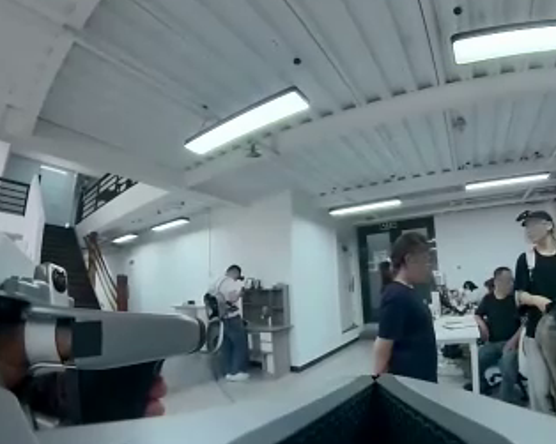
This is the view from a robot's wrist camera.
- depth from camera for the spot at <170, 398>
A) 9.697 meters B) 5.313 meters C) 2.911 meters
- C
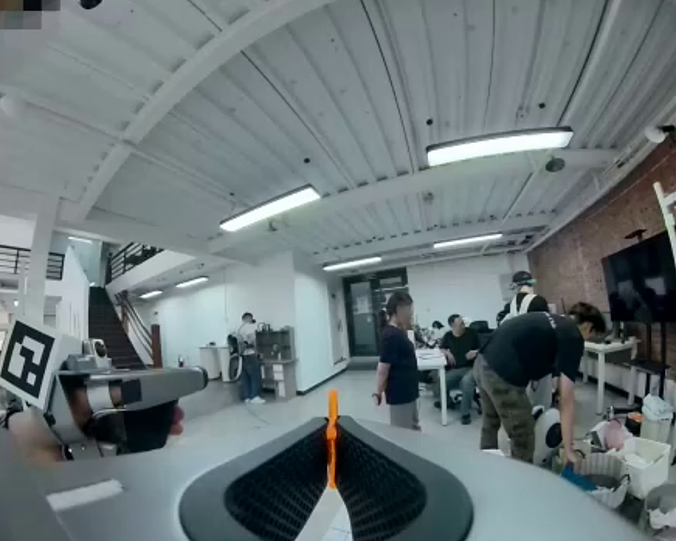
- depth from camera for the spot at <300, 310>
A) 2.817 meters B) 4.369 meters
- B
